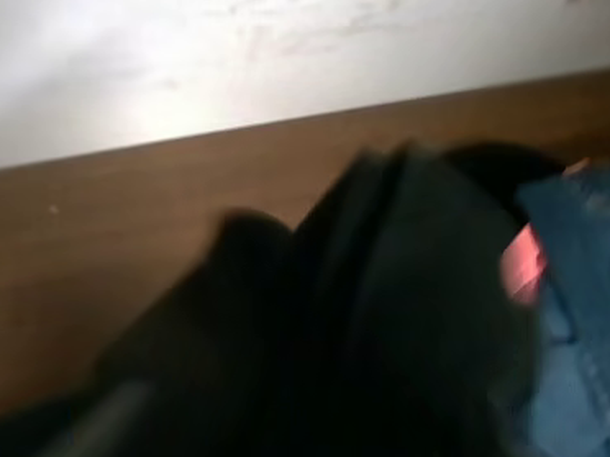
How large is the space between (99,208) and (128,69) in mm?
169

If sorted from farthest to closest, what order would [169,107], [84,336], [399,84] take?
[399,84] → [169,107] → [84,336]

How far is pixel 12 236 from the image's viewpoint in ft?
1.896

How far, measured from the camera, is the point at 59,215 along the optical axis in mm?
589

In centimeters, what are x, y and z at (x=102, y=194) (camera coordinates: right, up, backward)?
(-23.4, 4.0, -60.0)

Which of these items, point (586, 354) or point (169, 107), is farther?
point (169, 107)

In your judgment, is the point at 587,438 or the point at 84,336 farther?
the point at 84,336

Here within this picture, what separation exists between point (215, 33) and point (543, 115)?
0.404 m

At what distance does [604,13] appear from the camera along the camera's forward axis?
0.580m

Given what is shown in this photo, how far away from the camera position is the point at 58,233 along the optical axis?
580 millimetres

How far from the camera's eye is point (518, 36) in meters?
0.586

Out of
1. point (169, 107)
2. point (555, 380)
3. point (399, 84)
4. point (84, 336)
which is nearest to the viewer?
point (555, 380)

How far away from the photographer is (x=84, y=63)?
0.488m

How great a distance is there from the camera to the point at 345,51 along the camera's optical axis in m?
0.553

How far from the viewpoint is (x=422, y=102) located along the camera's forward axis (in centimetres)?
65.5

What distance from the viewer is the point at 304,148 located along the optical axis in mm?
626

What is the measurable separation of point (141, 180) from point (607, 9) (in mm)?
540

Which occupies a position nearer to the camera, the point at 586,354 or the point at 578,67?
the point at 586,354

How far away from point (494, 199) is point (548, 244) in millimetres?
67

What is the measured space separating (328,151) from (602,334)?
33.0 cm

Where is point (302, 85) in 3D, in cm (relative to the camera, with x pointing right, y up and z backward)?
(-0.3, 15.9, -58.9)

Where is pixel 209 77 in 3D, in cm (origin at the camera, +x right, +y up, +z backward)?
(-10.0, 15.7, -54.6)

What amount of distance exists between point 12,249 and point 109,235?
0.358 feet
